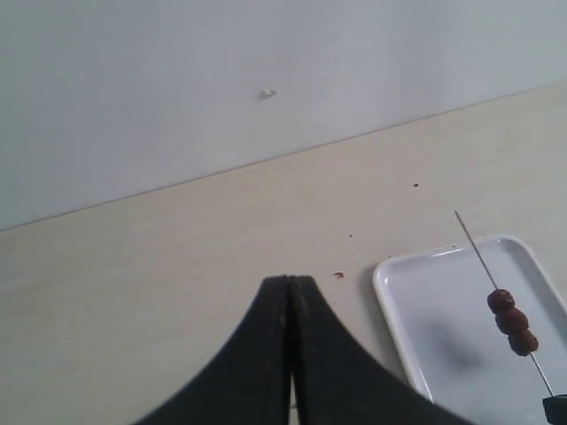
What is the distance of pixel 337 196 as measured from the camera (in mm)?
597

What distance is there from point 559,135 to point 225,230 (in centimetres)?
50.1

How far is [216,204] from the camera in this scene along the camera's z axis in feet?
1.962

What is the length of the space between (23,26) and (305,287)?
0.387 metres

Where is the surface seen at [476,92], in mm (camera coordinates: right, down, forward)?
(295, -152, 666)

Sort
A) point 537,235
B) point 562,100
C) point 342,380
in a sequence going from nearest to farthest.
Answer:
point 342,380, point 537,235, point 562,100

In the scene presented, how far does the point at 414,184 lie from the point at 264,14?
1.003 feet

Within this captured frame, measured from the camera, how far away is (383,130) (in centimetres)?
66.3

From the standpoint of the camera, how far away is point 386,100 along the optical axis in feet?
2.022

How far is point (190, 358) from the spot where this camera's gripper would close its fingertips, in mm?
403

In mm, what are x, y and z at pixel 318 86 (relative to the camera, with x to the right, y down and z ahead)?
(47, -135, 552)

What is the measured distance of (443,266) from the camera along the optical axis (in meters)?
0.529

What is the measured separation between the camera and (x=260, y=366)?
0.075 m

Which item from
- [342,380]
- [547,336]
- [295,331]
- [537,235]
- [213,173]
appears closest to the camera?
[342,380]

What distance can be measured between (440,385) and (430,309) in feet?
0.264

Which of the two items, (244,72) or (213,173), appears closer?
(244,72)

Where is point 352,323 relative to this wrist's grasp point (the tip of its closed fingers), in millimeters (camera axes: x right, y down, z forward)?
(78, 116, 375)

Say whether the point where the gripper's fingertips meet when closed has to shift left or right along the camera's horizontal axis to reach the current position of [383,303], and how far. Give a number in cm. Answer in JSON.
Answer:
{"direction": "right", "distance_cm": 11.4}

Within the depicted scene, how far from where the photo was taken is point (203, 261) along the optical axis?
1.798 ft

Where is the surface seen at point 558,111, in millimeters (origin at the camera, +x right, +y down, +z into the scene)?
(420, -124, 669)

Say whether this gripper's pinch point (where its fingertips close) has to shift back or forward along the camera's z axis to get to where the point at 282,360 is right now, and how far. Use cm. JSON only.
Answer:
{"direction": "back", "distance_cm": 3.8}

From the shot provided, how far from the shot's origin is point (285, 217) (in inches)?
22.86

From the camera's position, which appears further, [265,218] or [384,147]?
[384,147]

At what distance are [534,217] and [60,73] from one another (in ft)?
1.881

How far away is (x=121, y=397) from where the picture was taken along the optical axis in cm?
46.1

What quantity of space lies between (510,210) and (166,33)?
469 millimetres

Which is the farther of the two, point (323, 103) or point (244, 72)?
point (323, 103)
